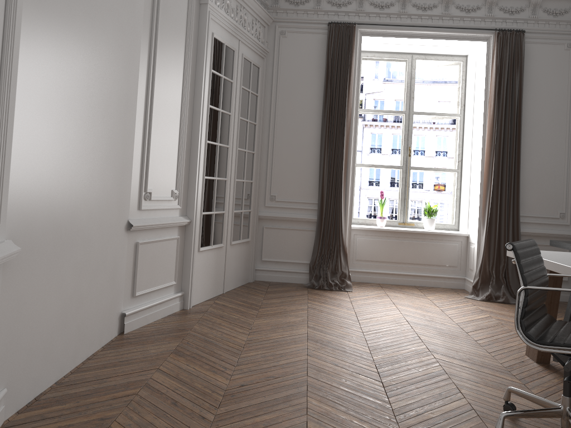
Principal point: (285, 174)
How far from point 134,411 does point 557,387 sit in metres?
2.48

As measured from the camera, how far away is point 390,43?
6.25 meters

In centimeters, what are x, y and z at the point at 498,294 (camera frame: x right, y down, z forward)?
(237, 134, 547)

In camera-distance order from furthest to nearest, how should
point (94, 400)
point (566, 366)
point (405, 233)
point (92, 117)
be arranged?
point (405, 233), point (92, 117), point (94, 400), point (566, 366)

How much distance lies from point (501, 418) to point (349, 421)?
0.70 m

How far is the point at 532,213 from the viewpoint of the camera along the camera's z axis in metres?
5.78

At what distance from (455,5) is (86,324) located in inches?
206

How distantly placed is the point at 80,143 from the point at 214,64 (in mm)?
2119

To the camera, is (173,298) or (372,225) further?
(372,225)

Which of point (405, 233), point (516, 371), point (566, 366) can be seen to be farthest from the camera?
point (405, 233)

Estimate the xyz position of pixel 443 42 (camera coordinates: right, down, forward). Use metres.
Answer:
(1.95, -1.62, 6.09)

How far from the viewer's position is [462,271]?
6.14 m

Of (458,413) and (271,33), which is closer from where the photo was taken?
(458,413)

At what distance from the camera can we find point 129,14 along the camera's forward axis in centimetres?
338

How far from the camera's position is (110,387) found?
8.62ft

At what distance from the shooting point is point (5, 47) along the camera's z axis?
6.40 feet

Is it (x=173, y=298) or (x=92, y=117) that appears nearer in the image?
(x=92, y=117)

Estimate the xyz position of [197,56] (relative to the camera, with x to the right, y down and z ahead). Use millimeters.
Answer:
(-792, -1053, 4417)

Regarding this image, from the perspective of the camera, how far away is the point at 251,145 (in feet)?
18.3

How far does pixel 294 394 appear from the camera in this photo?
8.75ft

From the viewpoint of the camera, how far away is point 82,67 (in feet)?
8.98

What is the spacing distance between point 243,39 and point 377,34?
1.74 meters

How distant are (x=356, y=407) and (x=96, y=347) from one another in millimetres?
1688
